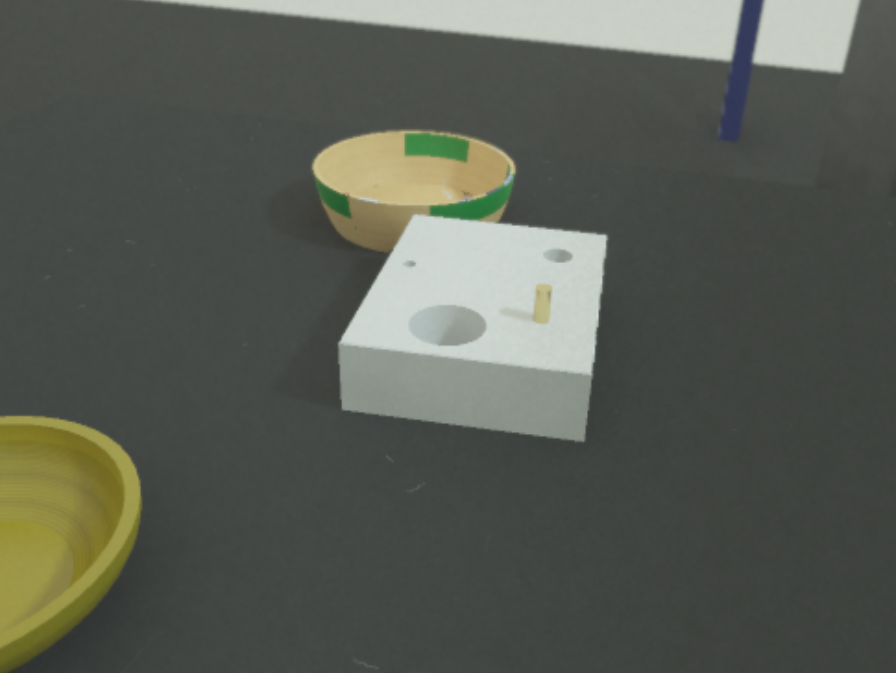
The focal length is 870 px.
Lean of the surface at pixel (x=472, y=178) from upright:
20°
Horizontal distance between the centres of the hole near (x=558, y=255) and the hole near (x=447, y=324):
68 millimeters
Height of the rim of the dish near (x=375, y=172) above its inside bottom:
25 millimeters
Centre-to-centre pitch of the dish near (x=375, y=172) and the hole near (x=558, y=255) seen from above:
108 millimeters
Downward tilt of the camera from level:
32°
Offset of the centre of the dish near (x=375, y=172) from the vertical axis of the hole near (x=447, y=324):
144 millimeters
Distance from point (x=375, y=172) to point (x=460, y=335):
172 millimeters
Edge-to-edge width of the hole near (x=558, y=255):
12 millimeters
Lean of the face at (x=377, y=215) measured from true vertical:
10°
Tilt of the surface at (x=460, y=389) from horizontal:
90°
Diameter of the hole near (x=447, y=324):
26 millimeters
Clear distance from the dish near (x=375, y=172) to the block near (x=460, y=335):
7 millimeters
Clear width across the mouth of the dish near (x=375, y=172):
91 millimeters
